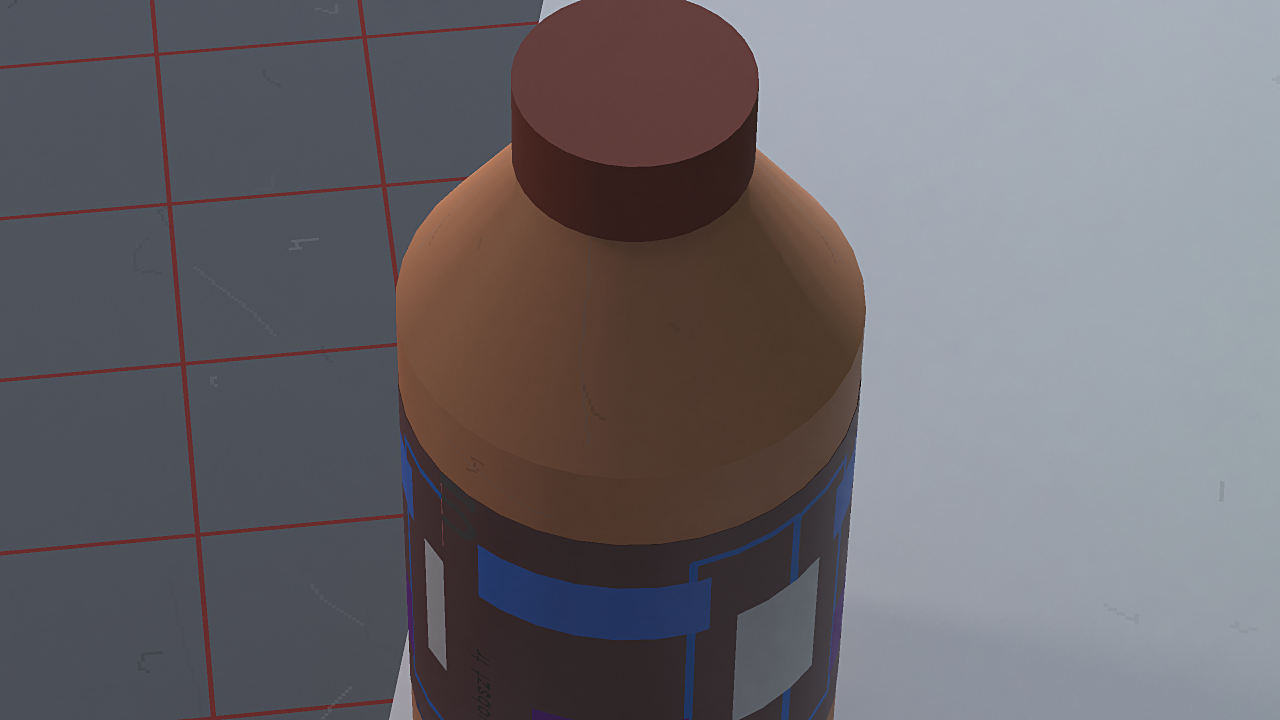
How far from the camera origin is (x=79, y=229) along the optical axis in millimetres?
682

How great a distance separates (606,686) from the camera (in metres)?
0.56

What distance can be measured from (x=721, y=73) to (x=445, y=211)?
0.156 ft

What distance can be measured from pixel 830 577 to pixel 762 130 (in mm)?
142

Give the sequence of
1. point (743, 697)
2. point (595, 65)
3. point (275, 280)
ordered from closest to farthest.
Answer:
point (595, 65)
point (743, 697)
point (275, 280)

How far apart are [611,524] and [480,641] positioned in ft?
0.12

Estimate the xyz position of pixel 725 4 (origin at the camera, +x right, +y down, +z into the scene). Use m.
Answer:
(0.014, -0.059, 0.716)

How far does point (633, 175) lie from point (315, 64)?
0.20 metres

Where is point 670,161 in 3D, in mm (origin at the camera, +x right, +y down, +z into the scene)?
(4, -24, 511)

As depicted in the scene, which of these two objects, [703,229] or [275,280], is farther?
[275,280]

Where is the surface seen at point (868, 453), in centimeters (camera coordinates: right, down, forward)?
(3.5, 1.4, 65.2)

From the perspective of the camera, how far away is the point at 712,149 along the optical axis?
51.3 centimetres

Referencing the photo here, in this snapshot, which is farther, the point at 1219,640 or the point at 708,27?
the point at 1219,640

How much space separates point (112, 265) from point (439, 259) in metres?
0.15

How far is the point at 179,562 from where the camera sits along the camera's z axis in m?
0.64

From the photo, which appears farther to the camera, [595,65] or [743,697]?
[743,697]

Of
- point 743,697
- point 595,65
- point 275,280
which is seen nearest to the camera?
point 595,65

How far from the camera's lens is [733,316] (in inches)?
20.81

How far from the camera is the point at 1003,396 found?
659 millimetres

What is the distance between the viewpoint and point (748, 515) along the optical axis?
54.2 cm

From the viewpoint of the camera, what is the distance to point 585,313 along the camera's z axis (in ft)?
1.72

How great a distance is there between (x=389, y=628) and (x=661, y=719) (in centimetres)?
7.4

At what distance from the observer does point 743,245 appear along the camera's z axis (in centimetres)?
52.9
